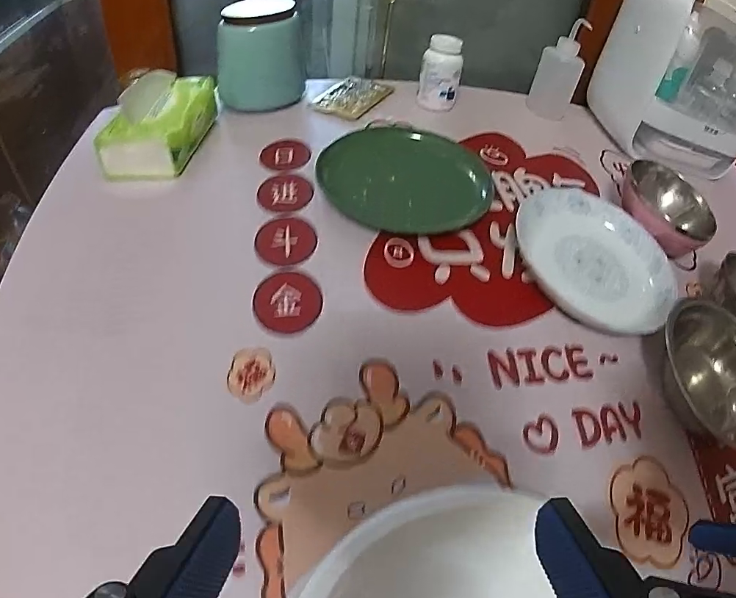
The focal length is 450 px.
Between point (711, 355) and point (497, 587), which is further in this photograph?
point (711, 355)

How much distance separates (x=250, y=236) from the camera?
399 millimetres

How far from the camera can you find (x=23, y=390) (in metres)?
0.292

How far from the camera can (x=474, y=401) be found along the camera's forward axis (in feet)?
1.035

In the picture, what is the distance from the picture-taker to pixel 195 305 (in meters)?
0.350

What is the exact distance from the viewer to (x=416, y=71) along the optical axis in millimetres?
650

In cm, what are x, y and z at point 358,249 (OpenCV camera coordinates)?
(-0.9, -4.4, 39.6)

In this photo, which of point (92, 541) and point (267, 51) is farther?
point (267, 51)

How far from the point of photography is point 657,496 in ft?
0.903

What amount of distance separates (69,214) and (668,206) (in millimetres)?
671

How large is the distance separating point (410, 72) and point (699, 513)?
683 mm

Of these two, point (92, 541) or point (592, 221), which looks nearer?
point (92, 541)

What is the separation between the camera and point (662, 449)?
11.81 inches

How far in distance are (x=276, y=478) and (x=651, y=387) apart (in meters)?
0.320

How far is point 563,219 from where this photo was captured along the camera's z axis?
0.434m

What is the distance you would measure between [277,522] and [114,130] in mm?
422

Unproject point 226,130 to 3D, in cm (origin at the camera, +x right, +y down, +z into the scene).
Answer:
(-17.0, -21.1, 50.8)

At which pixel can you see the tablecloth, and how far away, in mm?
(92, 343), 323 mm
